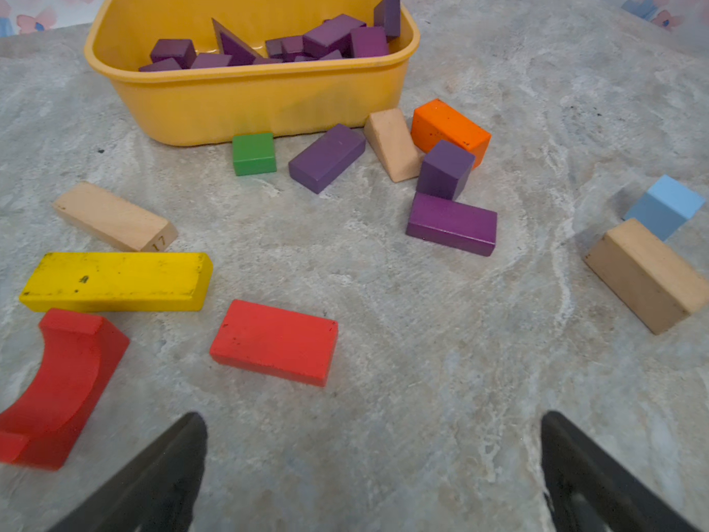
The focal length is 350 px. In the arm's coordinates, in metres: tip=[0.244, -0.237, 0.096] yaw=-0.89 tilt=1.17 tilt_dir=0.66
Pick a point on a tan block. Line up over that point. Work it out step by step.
Tan block: pixel (655, 281)
Spot straight below the gripper: (364, 471)
Offset right in the picture ≈ 0.166 m
Offset up in the picture ≈ 0.084 m
Picture right, in the arm's axes = (cos(yaw), sin(yaw)) = (cos(-0.89), sin(-0.89)) = (0.629, -0.777)
Picture up, in the arm's axes = (-sin(yaw), cos(yaw)) = (0.777, 0.629)
Move = offset right × picture right + offset up × picture up = 0.166 × (0.629, -0.777) + 0.084 × (0.777, 0.629) = (0.170, -0.076) m
New position = tip + move = (0.244, -0.237) + (0.170, -0.076) = (0.414, -0.313) m
Length of the move = √(0.170² + (-0.076)²) = 0.186 m
Lined up before moving (within 0.02 m)? 0.186 ≥ 0.02, so no
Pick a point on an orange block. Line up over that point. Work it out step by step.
Orange block: pixel (438, 122)
Spot straight below the gripper: (364, 471)
Offset right in the picture ≈ 0.053 m
Offset up in the picture ≈ 0.213 m
Picture right, in the arm's axes = (cos(yaw), sin(yaw)) = (cos(-0.89), sin(-0.89)) = (0.629, -0.777)
Picture up, in the arm's axes = (-sin(yaw), cos(yaw)) = (0.777, 0.629)
Move = offset right × picture right + offset up × picture up = 0.053 × (0.629, -0.777) + 0.213 × (0.777, 0.629) = (0.199, 0.093) m
New position = tip + move = (0.244, -0.237) + (0.199, 0.093) = (0.443, -0.144) m
Length of the move = √(0.199² + 0.093²) = 0.220 m
Lined up before moving (within 0.02 m)? 0.220 ≥ 0.02, so no
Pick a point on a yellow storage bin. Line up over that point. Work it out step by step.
Yellow storage bin: pixel (191, 107)
Spot straight below the gripper: (364, 471)
Offset right in the picture ≈ -0.129 m
Offset up in the picture ≈ 0.196 m
Picture right, in the arm's axes = (cos(yaw), sin(yaw)) = (cos(-0.89), sin(-0.89)) = (0.629, -0.777)
Picture up, in the arm's axes = (-sin(yaw), cos(yaw)) = (0.777, 0.629)
Move = offset right × picture right + offset up × picture up = -0.129 × (0.629, -0.777) + 0.196 × (0.777, 0.629) = (0.071, 0.224) m
New position = tip + move = (0.244, -0.237) + (0.071, 0.224) = (0.315, -0.013) m
Length of the move = √(0.071² + 0.224²) = 0.235 m
Lined up before moving (within 0.02 m)? 0.235 ≥ 0.02, so no
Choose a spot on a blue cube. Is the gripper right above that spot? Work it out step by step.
Blue cube: pixel (665, 208)
Spot straight below the gripper: (364, 471)
Offset right in the picture ≈ 0.204 m
Offset up in the picture ≈ 0.141 m
Picture right, in the arm's axes = (cos(yaw), sin(yaw)) = (cos(-0.89), sin(-0.89)) = (0.629, -0.777)
Picture up, in the arm's axes = (-sin(yaw), cos(yaw)) = (0.777, 0.629)
Move = offset right × picture right + offset up × picture up = 0.204 × (0.629, -0.777) + 0.141 × (0.777, 0.629) = (0.238, -0.070) m
New position = tip + move = (0.244, -0.237) + (0.238, -0.070) = (0.482, -0.307) m
Length of the move = √(0.238² + (-0.070)²) = 0.248 m
Lined up (within 0.02 m)? 0.248 ≥ 0.02, so no
